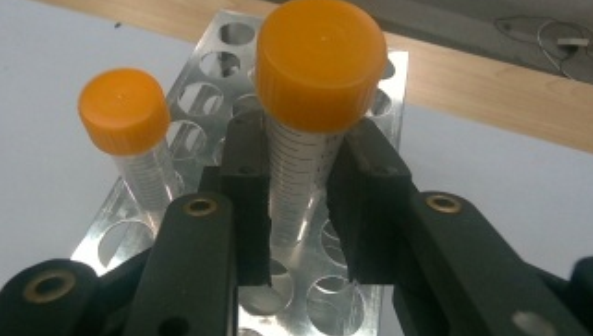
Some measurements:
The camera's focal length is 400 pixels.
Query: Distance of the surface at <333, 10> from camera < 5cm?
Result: No
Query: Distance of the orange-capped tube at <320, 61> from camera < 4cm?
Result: No
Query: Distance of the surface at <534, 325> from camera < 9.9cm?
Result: Yes
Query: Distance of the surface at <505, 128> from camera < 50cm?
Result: Yes
